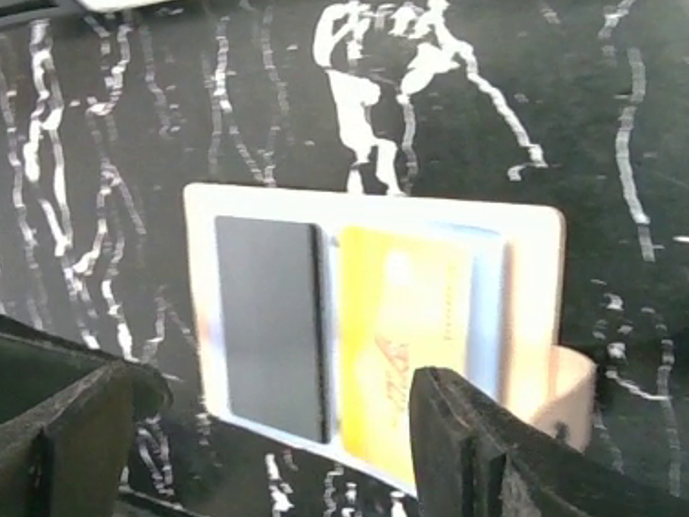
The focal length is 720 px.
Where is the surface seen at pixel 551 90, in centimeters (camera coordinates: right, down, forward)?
(5.6, -4.6, 20.2)

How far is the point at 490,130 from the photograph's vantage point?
215 mm

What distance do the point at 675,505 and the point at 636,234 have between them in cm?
13.2

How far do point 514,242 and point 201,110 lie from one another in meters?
0.143

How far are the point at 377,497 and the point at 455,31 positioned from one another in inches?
6.61

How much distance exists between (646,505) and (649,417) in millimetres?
140

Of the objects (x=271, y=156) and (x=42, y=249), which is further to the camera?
(x=42, y=249)

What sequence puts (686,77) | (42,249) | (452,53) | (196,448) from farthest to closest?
1. (42,249)
2. (196,448)
3. (452,53)
4. (686,77)

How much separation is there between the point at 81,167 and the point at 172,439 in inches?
5.61

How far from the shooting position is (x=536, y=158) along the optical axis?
0.684 feet

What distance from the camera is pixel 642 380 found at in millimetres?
201

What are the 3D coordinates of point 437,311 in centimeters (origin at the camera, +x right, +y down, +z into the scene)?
(2.9, 1.7, 22.9)

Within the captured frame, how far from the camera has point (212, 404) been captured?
1.047 ft

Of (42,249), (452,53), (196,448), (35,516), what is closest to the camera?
(35,516)

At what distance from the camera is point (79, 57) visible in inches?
13.21

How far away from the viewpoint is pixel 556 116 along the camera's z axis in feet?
0.665

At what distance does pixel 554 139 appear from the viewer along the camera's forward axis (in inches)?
8.04

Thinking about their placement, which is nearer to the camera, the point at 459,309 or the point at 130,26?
the point at 459,309

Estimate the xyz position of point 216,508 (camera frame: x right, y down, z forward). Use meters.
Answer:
(-0.062, 0.121, 0.338)

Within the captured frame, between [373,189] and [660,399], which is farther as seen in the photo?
[373,189]

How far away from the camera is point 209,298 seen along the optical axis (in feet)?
0.985

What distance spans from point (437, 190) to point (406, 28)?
0.051 m

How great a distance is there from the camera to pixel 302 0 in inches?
9.80
